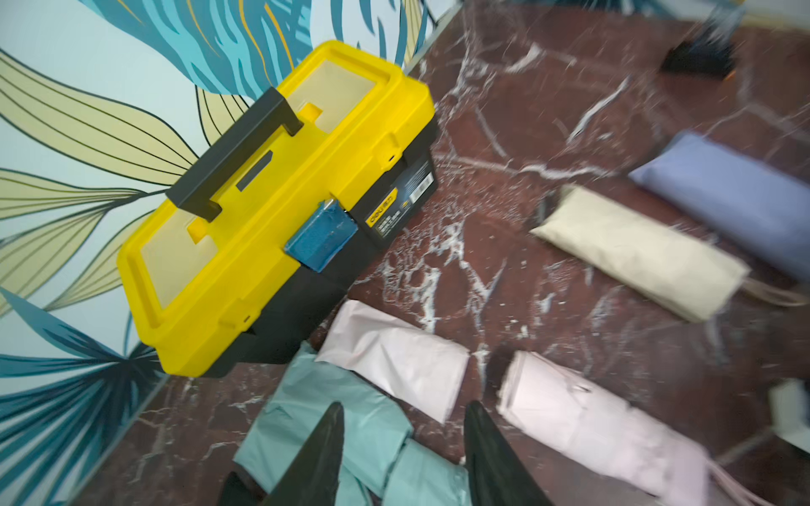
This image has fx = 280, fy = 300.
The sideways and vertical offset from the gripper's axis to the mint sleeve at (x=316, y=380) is 10.7 cm left and 20.1 cm down.
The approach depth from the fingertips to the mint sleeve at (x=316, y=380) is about 18.1 cm.
